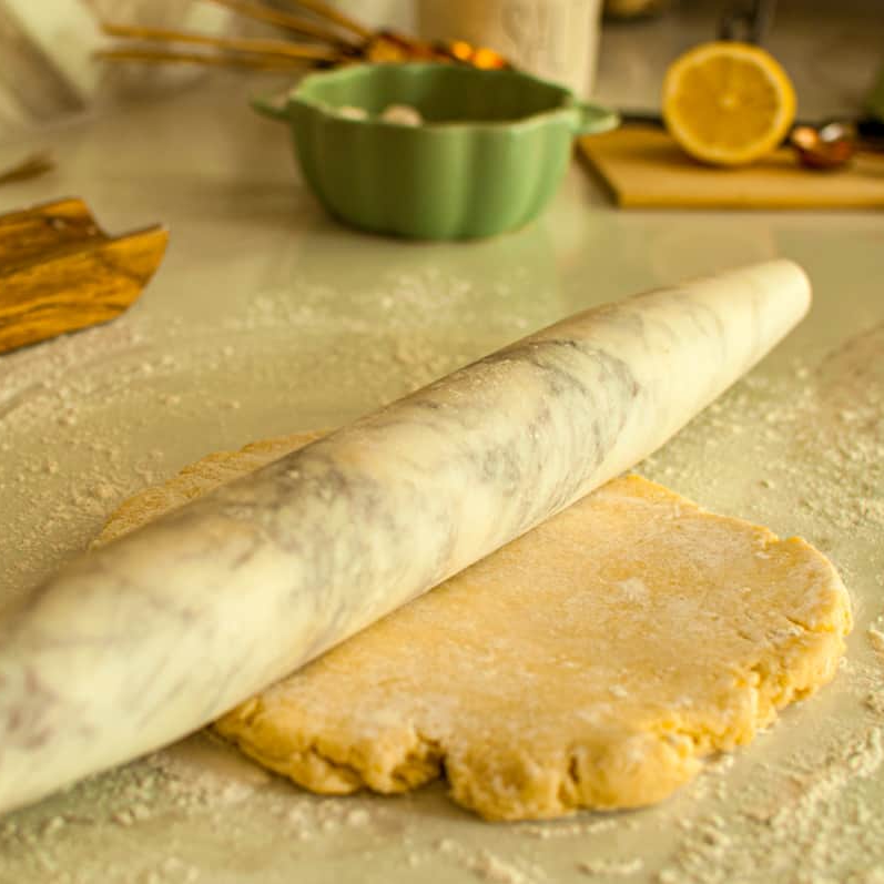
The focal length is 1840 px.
The estimated distance from the green ceramic baking dish at 435,158 to the lemon half at 728,103 is 6.9 inches.
Between the green ceramic baking dish at 435,158 and the flour dusted dough at 550,659, the more distant from the lens is the green ceramic baking dish.
The range from the camera to pixel 333,463 is 20.1 inches.
The flour dusted dough at 550,659 lies at a distance from pixel 461,586 of about 1.5 inches.
The distance between the lens and the lemon half is 32.2 inches.
